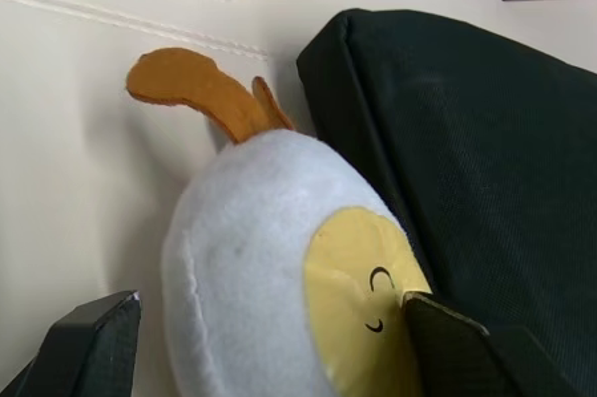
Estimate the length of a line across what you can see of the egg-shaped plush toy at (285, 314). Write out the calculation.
Actual span ≈ 4.8 cm
Endpoints: (165, 333), (402, 297)
Span in pixels = √((402 − 165)² + (333 − 297)²) = 240 px
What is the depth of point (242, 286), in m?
0.095
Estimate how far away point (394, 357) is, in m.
0.097
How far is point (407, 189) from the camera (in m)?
0.140
